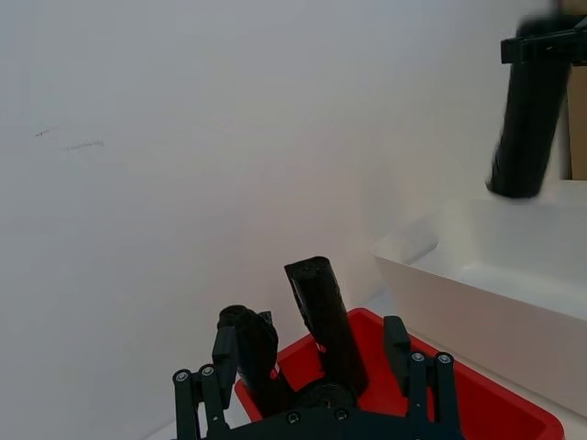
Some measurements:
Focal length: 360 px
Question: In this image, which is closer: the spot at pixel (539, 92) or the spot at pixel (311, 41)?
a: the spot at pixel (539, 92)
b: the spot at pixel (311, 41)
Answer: a: the spot at pixel (539, 92)

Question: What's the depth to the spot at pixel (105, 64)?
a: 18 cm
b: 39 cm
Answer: b: 39 cm

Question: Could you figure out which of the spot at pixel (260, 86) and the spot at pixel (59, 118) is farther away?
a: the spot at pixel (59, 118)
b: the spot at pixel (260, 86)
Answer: b: the spot at pixel (260, 86)

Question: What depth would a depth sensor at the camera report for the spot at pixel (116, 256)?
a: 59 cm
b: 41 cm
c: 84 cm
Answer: b: 41 cm

